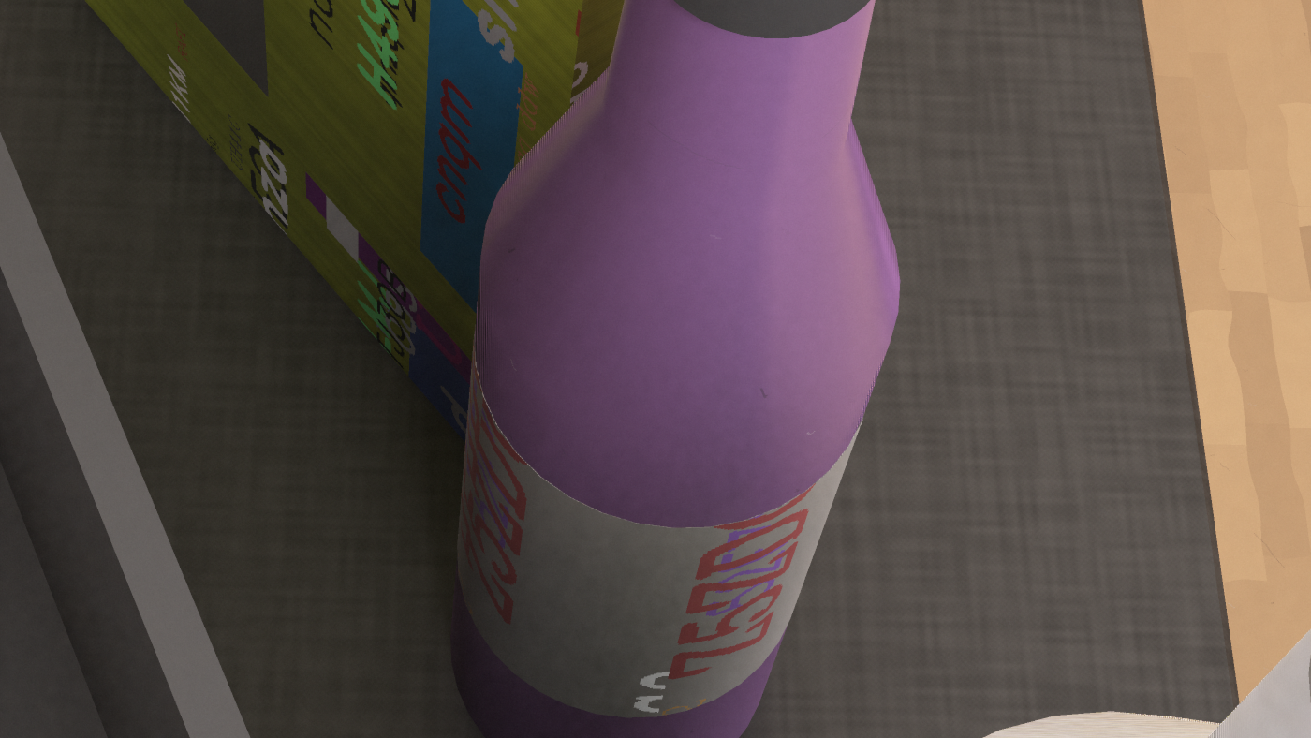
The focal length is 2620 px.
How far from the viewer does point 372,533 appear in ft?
1.638

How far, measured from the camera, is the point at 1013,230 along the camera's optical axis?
0.547 m

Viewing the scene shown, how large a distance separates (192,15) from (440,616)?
4.88 inches

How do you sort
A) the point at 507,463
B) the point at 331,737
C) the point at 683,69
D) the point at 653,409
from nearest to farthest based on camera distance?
the point at 683,69
the point at 653,409
the point at 507,463
the point at 331,737

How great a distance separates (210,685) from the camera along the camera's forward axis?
302 millimetres

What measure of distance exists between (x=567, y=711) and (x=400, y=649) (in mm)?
54

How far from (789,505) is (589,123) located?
73mm

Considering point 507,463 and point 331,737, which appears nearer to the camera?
point 507,463

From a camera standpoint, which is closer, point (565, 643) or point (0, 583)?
point (565, 643)

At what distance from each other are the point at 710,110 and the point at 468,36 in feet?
0.319

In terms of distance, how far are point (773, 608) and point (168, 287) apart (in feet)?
0.525

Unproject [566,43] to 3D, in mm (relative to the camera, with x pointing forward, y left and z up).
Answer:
(376, 13, 47)

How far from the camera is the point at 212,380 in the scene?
0.512 metres

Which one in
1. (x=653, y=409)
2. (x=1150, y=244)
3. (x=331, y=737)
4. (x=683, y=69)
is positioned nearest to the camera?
(x=683, y=69)

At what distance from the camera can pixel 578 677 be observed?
1.418ft

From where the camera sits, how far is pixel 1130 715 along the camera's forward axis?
0.284 metres

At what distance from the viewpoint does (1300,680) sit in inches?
7.67

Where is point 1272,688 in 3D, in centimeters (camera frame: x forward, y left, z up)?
(20.3, -4.8, -2.5)

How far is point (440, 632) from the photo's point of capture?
0.491m

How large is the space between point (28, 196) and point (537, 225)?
0.207m

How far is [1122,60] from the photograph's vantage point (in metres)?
0.571

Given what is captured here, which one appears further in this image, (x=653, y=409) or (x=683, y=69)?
(x=653, y=409)

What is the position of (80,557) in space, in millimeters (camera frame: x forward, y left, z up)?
(372, 82, -27)
